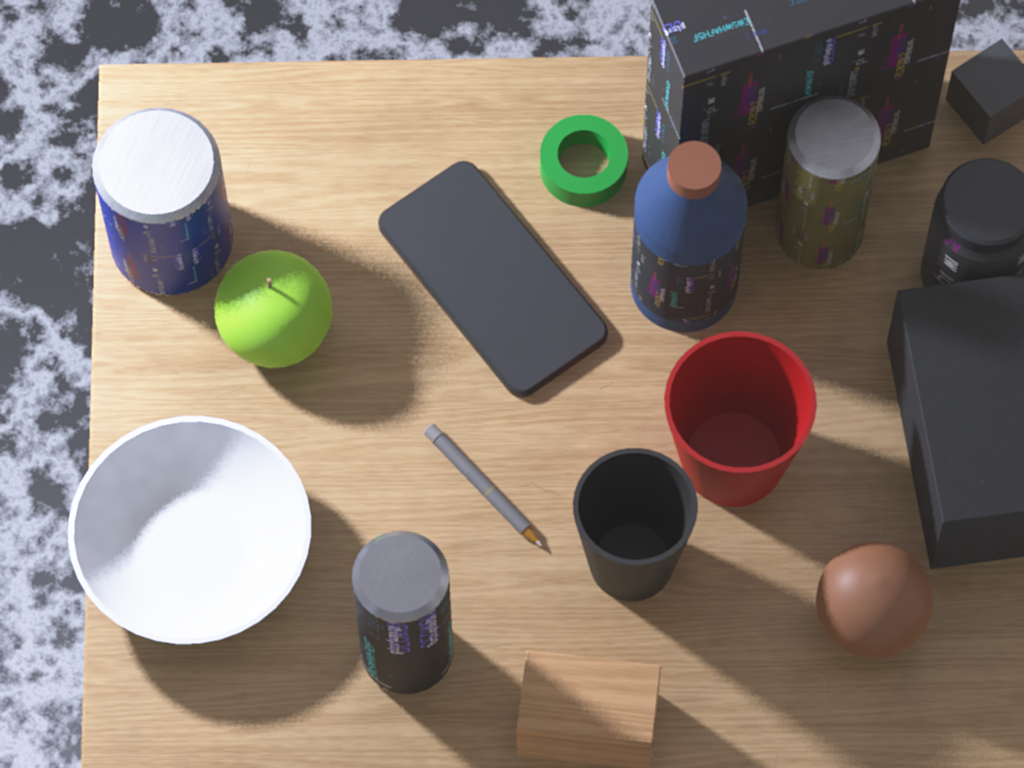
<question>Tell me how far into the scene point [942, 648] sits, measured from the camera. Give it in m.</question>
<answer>2.28 m</answer>
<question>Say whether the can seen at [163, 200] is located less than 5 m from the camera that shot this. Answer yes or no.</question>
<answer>Yes</answer>
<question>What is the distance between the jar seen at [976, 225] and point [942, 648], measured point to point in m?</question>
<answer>0.24 m</answer>
